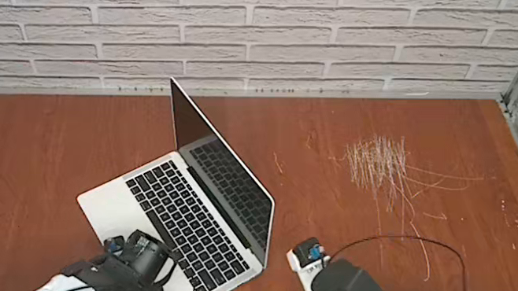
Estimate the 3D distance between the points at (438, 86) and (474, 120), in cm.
11.5
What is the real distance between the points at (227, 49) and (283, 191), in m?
0.33
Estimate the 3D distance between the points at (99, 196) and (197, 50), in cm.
36.6
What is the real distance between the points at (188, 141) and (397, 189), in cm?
41.3
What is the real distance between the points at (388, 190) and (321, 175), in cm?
12.7
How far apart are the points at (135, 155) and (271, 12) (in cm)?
38.6
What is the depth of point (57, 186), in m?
1.09
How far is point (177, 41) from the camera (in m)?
1.17
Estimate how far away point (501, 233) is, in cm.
102.8
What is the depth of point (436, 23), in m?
1.13
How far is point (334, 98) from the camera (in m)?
1.25
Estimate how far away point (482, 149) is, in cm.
115.0
